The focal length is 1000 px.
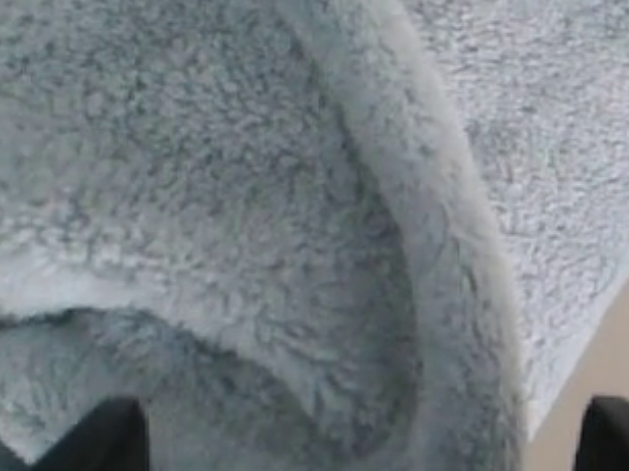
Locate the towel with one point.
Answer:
[252, 268]

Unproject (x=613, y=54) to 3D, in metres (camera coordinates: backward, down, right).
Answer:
(-0.170, -0.031, 0.051)

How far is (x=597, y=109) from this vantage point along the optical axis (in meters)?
0.169

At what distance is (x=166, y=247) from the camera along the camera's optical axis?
15.6 centimetres

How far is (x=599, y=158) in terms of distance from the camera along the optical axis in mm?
169

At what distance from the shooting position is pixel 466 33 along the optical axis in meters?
0.168

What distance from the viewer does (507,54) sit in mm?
169

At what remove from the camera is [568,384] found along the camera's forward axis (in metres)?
0.193

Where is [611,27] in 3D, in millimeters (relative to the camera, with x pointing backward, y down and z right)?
(-170, -36, 51)

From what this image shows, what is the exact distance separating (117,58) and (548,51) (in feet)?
0.236

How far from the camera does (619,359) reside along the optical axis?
191 mm

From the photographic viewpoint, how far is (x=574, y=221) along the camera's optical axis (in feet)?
0.551

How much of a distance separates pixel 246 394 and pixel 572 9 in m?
0.085
